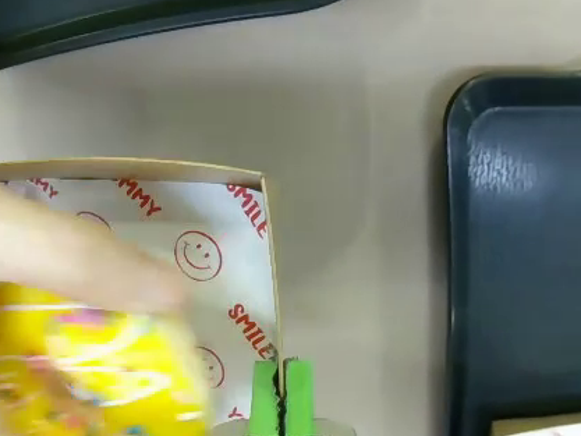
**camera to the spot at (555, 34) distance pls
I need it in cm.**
Around 27 cm

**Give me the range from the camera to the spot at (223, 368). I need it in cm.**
Around 16 cm

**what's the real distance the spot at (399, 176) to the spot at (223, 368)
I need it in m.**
Around 0.18 m

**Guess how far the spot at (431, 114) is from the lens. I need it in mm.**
Around 288 mm

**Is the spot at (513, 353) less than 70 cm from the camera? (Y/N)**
Y

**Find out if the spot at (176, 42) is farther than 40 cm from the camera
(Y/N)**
N

